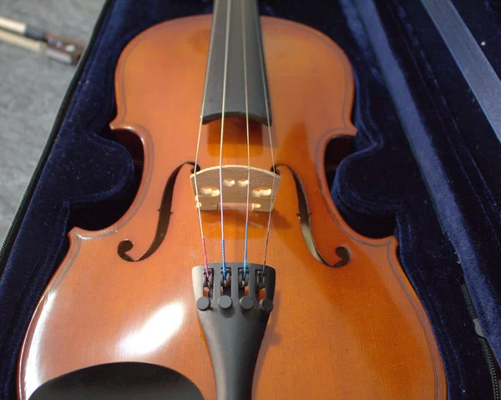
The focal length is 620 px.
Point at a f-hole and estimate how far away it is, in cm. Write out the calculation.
Position in the image: (308, 225)
Opposite edges: (280, 164), (334, 266)
Size in the image = √((334 - 280)² + (266 - 164)²) = 115 px
Actual size ≈ 5.9 cm
Depth = focal length × actual size / size in the image = 620 × 5.9 / 115 = 31.8 cm
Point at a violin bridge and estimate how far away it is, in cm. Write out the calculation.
Position in the image: (235, 187)
Opposite edges: (191, 186), (279, 188)
Size in the image = √((279 - 191)² + (188 - 186)²) = 88 px
Actual size ≈ 4.3 cm
Depth = focal length × actual size / size in the image = 620 × 4.3 / 88 = 30.3 cm
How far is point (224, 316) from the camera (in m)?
0.269
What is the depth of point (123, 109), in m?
0.368
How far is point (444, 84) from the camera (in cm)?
39.8
